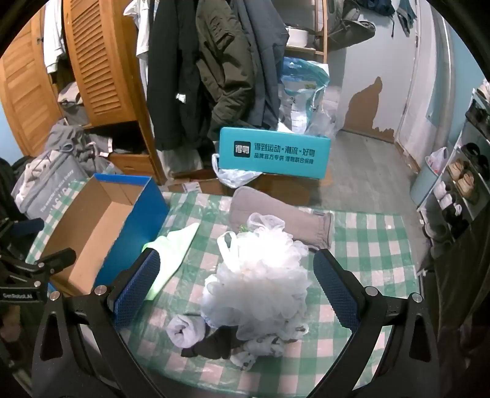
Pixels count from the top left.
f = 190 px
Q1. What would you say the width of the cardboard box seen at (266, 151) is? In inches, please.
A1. 5.1 inches

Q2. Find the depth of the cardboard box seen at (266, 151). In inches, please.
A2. 21.9 inches

